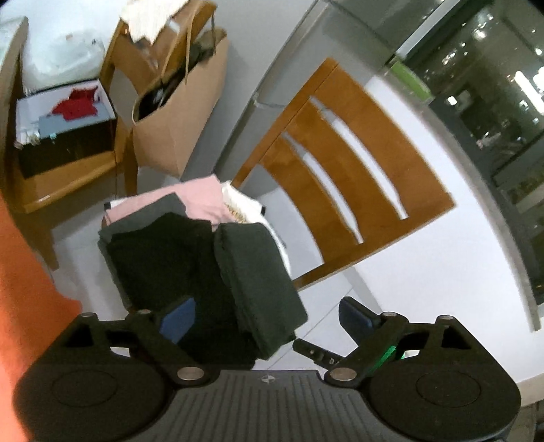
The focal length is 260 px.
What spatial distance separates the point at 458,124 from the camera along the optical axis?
34.79 inches

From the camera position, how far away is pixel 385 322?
90 millimetres

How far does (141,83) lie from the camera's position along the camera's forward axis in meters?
0.588

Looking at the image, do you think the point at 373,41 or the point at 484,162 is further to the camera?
the point at 484,162

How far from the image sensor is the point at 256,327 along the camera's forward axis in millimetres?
429

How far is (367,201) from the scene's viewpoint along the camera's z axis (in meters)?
0.542

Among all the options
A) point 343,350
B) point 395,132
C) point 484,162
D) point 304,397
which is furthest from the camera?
point 343,350

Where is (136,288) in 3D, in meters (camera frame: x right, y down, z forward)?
(-0.229, 0.110, 0.386)

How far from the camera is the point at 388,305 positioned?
1.346 meters

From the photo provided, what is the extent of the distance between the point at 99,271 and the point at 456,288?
1604mm

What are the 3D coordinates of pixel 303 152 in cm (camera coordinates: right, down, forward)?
(8.0, -17.4, 63.9)

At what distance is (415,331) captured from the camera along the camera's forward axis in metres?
0.078

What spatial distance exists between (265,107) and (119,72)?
537mm

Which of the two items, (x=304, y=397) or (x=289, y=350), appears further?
(x=289, y=350)

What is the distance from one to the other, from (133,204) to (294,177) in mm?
395

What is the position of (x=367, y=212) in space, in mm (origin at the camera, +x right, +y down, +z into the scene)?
(208, -19, 544)

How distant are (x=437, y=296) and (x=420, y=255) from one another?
25.4 centimetres

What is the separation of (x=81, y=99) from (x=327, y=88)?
0.684 meters

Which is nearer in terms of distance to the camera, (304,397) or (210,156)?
(304,397)

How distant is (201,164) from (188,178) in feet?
0.415

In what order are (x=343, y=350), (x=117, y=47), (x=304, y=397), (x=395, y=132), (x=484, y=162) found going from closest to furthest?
(x=304, y=397) → (x=395, y=132) → (x=117, y=47) → (x=484, y=162) → (x=343, y=350)

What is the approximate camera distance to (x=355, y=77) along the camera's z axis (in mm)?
919

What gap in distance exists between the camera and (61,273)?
0.739 meters
